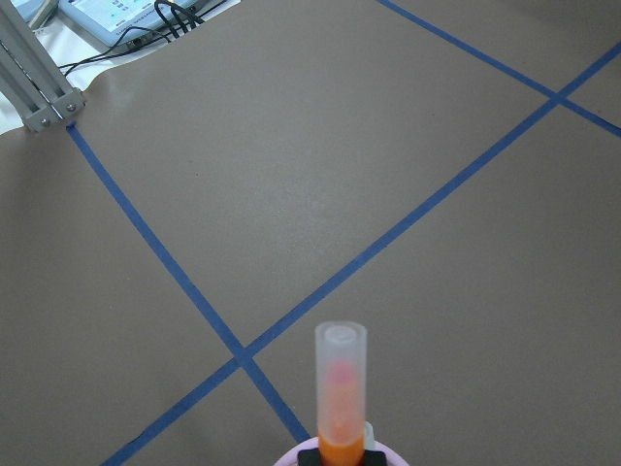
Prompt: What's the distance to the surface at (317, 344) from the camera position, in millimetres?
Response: 156

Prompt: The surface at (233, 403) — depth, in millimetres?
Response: 341

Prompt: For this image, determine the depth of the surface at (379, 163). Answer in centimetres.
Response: 43.9

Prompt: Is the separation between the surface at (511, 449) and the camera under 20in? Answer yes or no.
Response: Yes

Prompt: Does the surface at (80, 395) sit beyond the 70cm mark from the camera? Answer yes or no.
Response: No

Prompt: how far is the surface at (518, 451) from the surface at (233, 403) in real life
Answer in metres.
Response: 0.203

